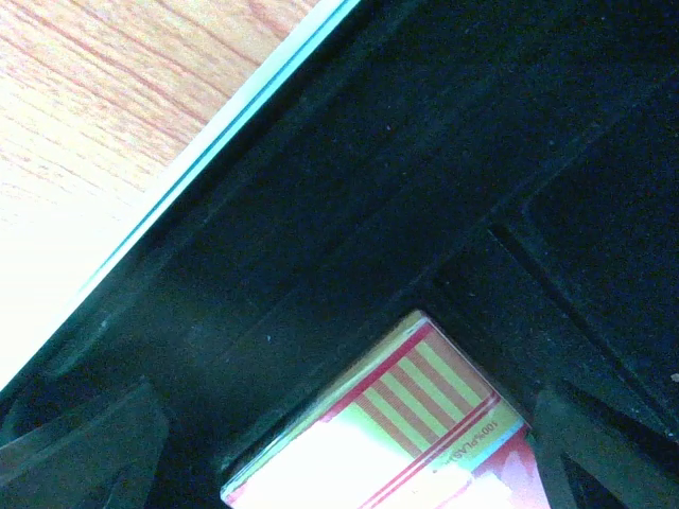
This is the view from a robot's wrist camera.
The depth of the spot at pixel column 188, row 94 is 10 centimeters.
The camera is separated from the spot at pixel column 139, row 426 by 8 centimeters.
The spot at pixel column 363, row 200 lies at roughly 11 centimeters from the camera.
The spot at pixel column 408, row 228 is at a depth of 11 centimeters.
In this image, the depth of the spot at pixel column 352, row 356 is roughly 11 centimeters.
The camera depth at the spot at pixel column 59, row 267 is 11 centimeters.
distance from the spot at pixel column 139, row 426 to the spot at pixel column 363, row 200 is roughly 7 centimeters
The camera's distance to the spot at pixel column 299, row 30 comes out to 10 centimeters.
